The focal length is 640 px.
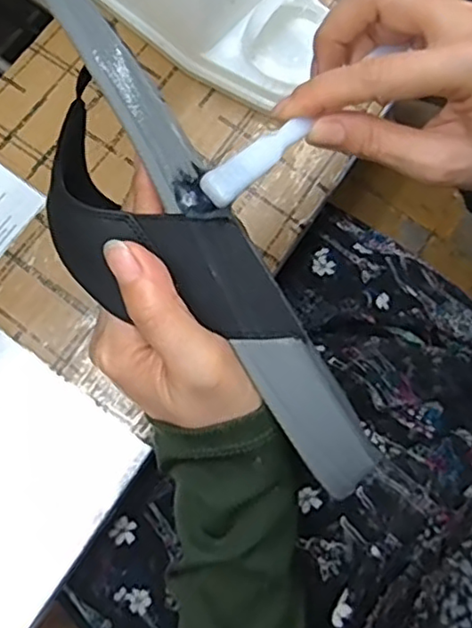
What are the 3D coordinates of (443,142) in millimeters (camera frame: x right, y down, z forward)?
(84, -71, 261)

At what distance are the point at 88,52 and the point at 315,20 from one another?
24.4 cm

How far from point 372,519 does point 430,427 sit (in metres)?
0.073

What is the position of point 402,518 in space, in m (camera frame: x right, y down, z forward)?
(0.087, 0.104, 0.382)

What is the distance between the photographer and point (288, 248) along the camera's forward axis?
0.422 m

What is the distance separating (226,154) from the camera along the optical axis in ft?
1.398

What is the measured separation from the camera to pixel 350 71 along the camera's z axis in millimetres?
244

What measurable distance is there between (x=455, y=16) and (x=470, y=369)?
0.285 meters

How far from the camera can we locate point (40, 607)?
0.392 m

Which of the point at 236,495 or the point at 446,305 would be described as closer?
the point at 236,495

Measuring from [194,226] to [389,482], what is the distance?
0.723ft

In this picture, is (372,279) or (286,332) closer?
(286,332)

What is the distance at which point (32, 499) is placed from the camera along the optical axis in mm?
398

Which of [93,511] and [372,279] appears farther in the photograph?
[372,279]

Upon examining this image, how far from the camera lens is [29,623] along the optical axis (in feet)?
1.279

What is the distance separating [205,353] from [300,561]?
0.706 feet

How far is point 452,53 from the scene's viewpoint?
9.20 inches

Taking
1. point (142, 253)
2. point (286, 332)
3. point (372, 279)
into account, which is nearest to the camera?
point (142, 253)

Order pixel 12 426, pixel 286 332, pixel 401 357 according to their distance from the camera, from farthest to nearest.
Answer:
1. pixel 401 357
2. pixel 12 426
3. pixel 286 332

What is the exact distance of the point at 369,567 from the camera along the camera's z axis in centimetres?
37.9

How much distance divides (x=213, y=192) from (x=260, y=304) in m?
0.049

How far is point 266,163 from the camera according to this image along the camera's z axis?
0.246m

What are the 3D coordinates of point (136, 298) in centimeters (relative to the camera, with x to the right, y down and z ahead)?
(-3.6, -0.7, 23.1)
